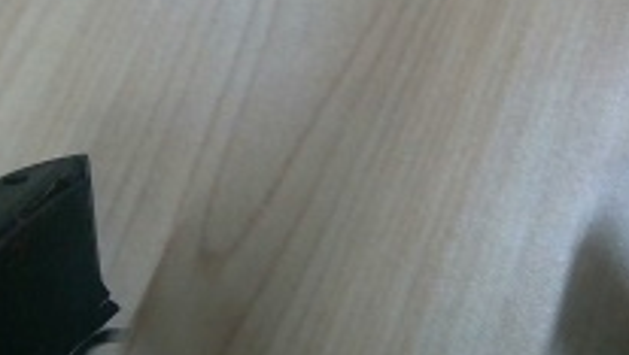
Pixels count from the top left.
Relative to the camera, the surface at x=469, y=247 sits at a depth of 107 millimeters.
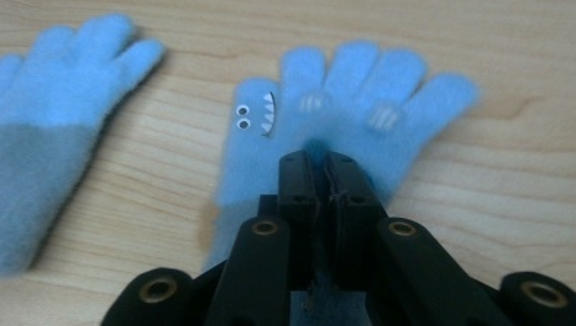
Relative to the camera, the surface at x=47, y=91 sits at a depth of 141 millimeters.
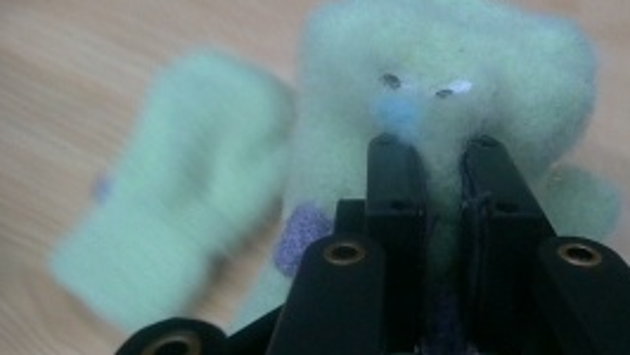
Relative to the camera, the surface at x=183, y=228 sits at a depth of 193 millimeters.
